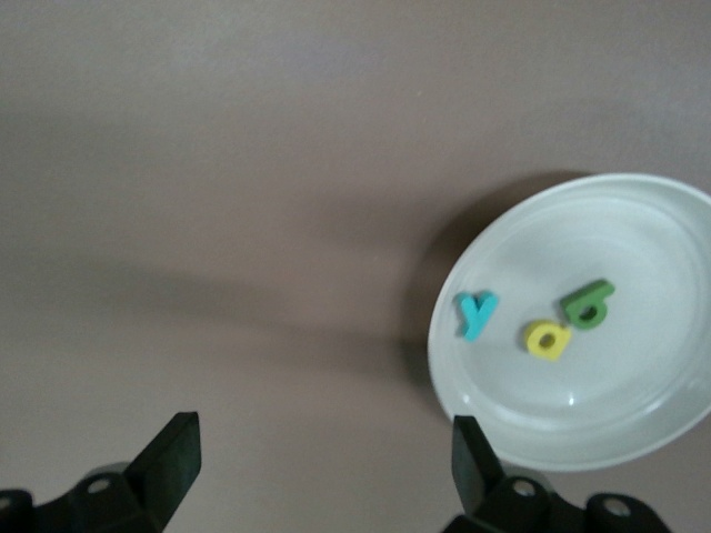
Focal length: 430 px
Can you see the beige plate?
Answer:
Yes.
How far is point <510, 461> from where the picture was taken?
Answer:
0.288 meters.
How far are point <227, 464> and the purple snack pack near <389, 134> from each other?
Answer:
Not visible.
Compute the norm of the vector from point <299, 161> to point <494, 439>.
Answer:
0.223 meters.
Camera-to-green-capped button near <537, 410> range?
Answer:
Green-capped button not visible.
